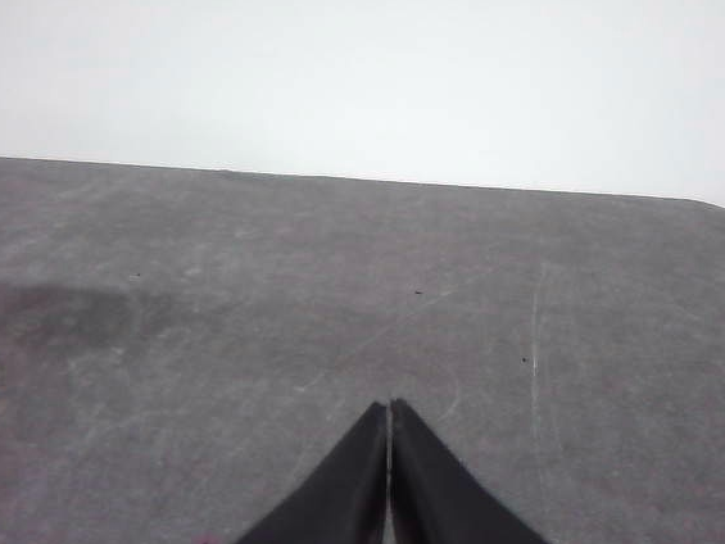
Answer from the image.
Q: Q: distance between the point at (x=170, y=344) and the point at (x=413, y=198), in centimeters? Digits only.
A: 36.3
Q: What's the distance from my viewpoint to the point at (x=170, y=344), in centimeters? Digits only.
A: 39.1
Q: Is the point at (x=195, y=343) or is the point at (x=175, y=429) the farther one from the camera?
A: point at (x=195, y=343)
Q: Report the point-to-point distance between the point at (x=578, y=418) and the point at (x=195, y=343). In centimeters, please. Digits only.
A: 24.7
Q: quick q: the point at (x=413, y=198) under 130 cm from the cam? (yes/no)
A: yes
